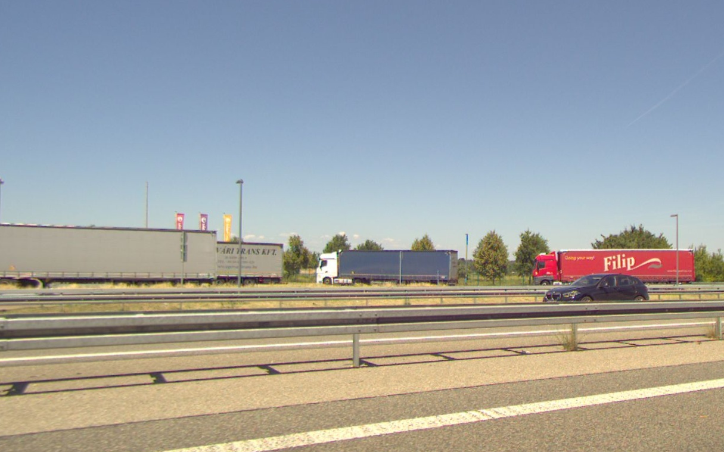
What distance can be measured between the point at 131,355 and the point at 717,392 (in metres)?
7.57

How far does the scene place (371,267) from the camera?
219 feet

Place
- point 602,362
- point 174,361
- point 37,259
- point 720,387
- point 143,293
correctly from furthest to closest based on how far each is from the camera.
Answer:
point 37,259
point 143,293
point 174,361
point 602,362
point 720,387

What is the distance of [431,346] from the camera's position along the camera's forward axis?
30.9 ft

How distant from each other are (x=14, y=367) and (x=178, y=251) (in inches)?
862

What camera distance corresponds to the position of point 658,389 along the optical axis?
618cm

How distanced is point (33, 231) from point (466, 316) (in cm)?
3728

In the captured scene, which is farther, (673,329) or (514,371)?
(673,329)

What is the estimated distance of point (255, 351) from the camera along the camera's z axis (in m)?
8.95

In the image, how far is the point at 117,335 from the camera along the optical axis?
6700mm

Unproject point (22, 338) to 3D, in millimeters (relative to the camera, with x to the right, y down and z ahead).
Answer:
(-3339, 1094, 6393)

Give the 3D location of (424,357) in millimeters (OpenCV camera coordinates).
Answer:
(909, 1816, 8345)

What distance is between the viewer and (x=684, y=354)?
8353 mm

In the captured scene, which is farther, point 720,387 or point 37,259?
point 37,259

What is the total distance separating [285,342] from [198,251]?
1274 inches

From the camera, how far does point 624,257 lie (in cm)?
5791

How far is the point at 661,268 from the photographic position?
57.1 metres

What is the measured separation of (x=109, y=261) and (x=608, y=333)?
1396 inches

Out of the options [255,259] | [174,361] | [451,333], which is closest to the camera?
[174,361]

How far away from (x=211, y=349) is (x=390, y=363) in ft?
10.3

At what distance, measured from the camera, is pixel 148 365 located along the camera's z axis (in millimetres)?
7926

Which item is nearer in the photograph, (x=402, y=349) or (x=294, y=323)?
(x=294, y=323)

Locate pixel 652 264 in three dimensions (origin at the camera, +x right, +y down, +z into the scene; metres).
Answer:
(30.24, 3.77, 57.31)
